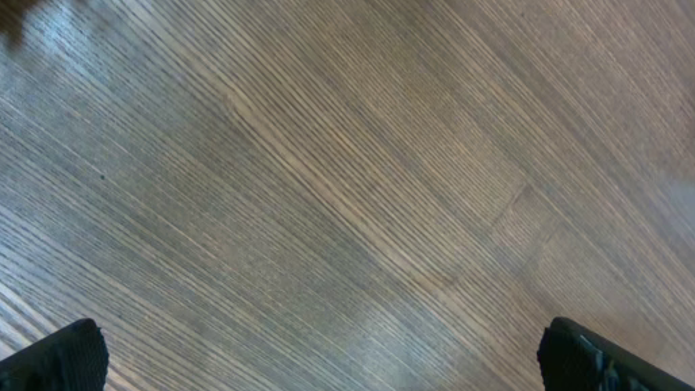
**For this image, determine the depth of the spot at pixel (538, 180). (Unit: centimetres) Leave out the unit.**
28.2

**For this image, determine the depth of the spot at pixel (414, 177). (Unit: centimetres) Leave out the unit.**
25.1

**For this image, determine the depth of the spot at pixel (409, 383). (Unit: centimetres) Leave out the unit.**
25.3

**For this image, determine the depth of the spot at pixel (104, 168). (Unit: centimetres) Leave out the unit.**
19.5

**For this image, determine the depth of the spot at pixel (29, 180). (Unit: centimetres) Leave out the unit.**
18.5

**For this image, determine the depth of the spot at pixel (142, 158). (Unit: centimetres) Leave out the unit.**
20.1

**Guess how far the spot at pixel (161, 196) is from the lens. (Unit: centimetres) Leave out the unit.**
20.4

